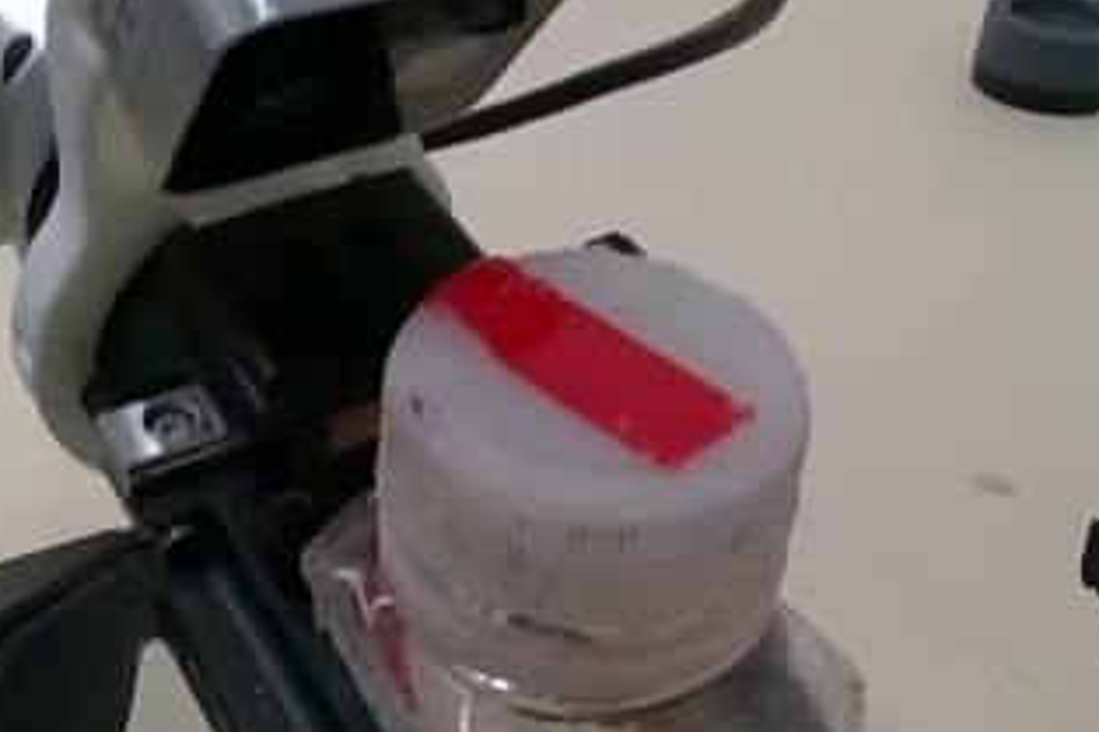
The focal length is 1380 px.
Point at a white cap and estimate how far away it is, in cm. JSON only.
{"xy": [589, 555], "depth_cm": 11.6}
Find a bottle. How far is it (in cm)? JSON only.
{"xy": [558, 618], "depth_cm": 12.0}
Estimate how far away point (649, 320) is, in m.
0.130
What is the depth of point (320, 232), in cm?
17.6
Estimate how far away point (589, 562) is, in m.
0.116
